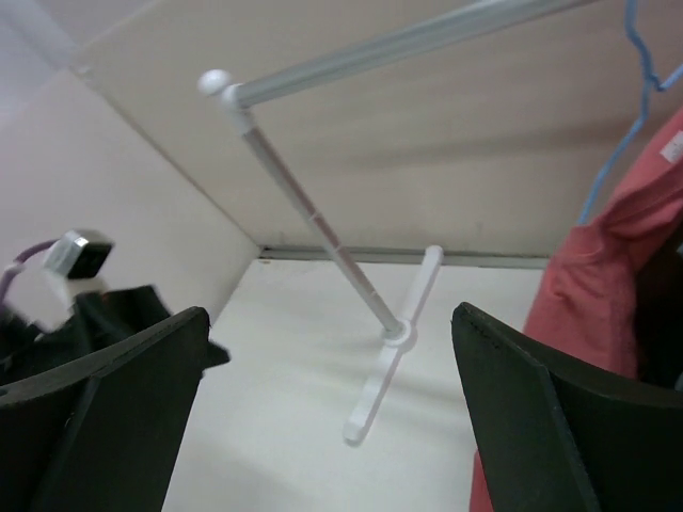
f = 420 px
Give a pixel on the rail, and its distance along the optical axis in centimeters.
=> (x=395, y=43), 29.5cm
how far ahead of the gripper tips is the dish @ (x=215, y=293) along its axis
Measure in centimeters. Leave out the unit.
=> not in this picture
